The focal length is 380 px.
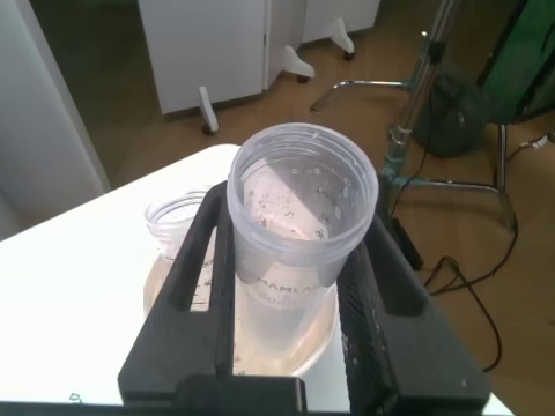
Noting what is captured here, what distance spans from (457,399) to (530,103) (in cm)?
161.0

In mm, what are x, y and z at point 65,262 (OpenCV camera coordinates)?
(-142, 37, 239)

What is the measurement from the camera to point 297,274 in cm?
10.0

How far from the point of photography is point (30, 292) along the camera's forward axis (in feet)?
0.737

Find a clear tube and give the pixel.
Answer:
(296, 190)

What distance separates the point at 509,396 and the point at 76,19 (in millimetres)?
2275

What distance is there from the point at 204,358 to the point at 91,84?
172.4 cm

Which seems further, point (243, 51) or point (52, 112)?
point (243, 51)

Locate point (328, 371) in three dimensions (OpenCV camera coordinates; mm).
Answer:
(28, 91, 210)

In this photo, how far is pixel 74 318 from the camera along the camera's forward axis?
0.713 feet

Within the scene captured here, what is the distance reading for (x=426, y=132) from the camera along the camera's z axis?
131.1cm

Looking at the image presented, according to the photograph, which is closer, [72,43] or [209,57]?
[209,57]

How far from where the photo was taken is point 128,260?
0.799 ft

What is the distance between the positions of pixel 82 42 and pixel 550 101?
6.439 feet

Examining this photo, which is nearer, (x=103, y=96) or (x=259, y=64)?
(x=259, y=64)

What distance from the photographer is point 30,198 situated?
99.2 cm

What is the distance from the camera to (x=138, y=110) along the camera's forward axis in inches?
56.50

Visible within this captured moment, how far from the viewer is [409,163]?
4.270 feet
